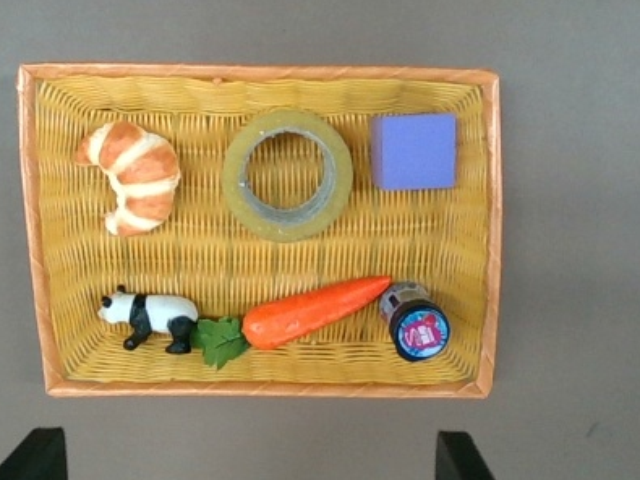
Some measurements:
If the gripper visits the croissant and then comes home, is the homeward part of the trip rightward as seen from the wrist camera? yes
Panning a tight window horizontally from the blue cube at [412, 146] toward the croissant: is that a pan to the left or right? left
If I drag the tape straight away from the blue cube at [412, 146], which way does it move in the image, right or left? left
